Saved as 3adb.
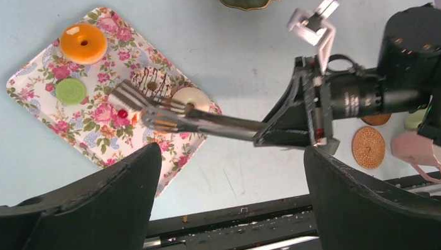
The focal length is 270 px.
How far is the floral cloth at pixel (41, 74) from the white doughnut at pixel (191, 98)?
24.4 centimeters
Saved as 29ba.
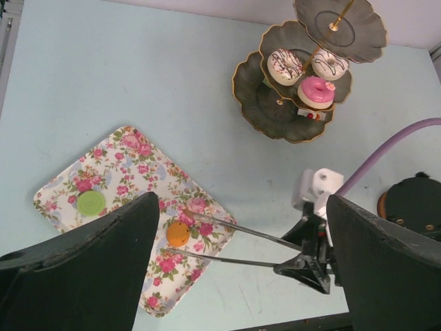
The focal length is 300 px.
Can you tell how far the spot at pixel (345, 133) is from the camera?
70.3 centimeters
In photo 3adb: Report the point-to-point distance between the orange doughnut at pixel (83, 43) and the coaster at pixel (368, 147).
62.9 centimeters
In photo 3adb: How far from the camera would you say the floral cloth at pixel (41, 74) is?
45.0 centimeters
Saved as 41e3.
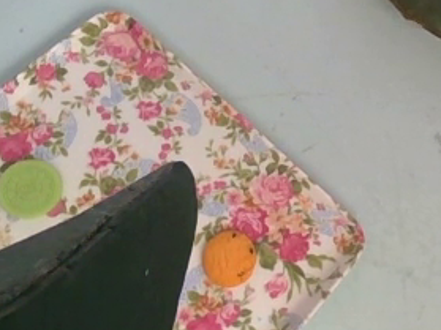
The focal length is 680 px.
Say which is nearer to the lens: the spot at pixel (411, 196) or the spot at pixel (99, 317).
the spot at pixel (99, 317)
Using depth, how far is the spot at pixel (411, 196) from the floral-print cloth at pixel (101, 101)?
27.1 centimeters
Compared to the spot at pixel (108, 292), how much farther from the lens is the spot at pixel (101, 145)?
46.2 centimeters
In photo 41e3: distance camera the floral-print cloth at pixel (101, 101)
58.5 centimeters
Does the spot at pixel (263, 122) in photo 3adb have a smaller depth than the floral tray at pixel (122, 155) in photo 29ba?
yes
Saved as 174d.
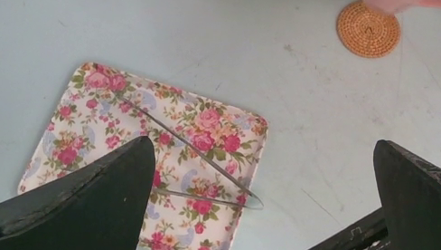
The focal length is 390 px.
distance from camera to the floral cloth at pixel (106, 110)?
58.3 centimeters
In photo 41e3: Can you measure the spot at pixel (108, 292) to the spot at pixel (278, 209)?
46.1 centimeters
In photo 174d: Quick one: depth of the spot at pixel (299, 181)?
53.4 centimeters
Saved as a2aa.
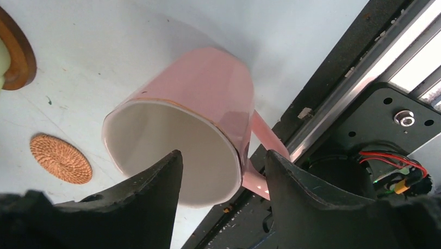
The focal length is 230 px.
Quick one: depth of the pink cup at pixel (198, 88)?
12.9 centimeters
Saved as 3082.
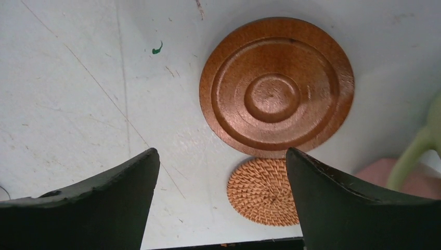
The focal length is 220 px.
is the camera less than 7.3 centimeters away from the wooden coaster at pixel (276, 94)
no
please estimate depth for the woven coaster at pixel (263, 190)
22.5 centimeters
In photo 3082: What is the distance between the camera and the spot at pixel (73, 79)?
19.6 centimeters
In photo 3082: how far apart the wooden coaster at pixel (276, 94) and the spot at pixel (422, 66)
9.4 centimeters
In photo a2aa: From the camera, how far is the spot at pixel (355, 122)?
20.5 centimeters
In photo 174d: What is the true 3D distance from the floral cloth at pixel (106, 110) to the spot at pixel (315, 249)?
35.1 centimeters
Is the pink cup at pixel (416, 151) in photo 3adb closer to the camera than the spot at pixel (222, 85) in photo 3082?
no
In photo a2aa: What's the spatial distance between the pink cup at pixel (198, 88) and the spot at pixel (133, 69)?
13.6 centimeters
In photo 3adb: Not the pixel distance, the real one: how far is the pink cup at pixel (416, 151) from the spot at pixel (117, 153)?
62.0 centimeters
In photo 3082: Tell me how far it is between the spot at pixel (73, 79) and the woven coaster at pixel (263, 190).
20.4 centimeters
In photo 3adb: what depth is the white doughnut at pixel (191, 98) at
48.6 centimeters
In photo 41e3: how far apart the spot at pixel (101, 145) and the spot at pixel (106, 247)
47.0 centimeters
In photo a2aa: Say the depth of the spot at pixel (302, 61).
19.3 centimeters
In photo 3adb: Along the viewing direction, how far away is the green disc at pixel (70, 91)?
45.5 centimeters
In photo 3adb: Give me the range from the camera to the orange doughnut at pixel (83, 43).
44.5 centimeters
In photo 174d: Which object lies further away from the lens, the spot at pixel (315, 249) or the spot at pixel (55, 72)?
the spot at pixel (55, 72)
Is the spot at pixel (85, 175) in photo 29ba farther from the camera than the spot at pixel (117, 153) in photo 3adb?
yes
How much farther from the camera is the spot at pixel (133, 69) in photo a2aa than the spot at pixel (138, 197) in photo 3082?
12.2 centimeters
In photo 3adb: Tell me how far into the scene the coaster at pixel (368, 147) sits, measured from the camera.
62.1 centimeters
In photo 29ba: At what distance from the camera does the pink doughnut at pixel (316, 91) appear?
52.7 centimeters
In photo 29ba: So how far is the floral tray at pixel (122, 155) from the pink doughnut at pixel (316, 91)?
37.9 centimeters
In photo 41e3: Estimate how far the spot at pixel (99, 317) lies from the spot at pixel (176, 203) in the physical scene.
3.8 centimeters
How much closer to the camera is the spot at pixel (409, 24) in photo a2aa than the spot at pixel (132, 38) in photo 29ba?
51.3 centimeters
